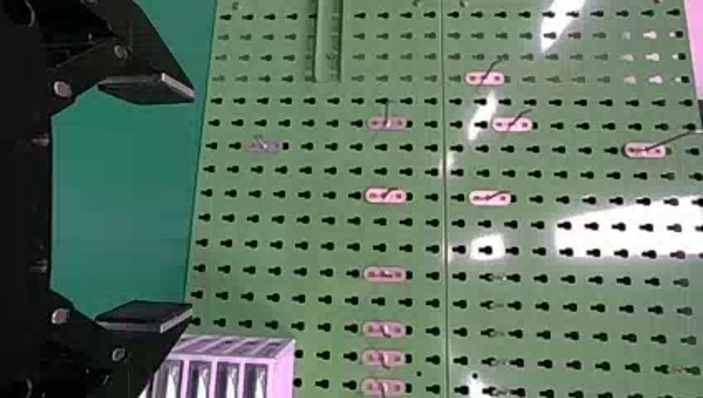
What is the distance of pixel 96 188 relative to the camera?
46.8 centimetres

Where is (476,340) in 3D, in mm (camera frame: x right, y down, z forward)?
(229, 253, 648)

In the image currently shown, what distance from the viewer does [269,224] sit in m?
0.704

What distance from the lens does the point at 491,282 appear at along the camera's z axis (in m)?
0.663

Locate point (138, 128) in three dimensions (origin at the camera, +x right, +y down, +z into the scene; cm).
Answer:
(-32.8, -11.3, 54.9)

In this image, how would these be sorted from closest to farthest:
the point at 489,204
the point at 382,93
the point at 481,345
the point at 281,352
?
1. the point at 281,352
2. the point at 481,345
3. the point at 489,204
4. the point at 382,93

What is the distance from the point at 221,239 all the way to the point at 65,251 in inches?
11.57

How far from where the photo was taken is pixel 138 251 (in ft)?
1.816

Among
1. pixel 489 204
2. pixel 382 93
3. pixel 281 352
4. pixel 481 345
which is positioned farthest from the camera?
pixel 382 93

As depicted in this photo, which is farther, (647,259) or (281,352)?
(647,259)

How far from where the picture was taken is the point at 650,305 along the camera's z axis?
2.110ft

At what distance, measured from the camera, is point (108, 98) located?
48.5 centimetres

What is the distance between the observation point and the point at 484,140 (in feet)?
2.331

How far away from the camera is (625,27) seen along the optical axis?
0.736 m

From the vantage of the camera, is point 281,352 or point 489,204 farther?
point 489,204

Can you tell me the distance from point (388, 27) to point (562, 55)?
0.365 metres

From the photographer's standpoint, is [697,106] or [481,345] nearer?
[481,345]

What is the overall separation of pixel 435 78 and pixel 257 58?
1.248ft

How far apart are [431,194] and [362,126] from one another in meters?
0.196

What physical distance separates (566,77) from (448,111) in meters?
0.252

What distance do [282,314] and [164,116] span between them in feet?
1.351

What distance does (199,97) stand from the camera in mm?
734

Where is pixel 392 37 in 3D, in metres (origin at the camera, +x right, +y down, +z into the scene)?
(0.089, -0.350, 0.760)
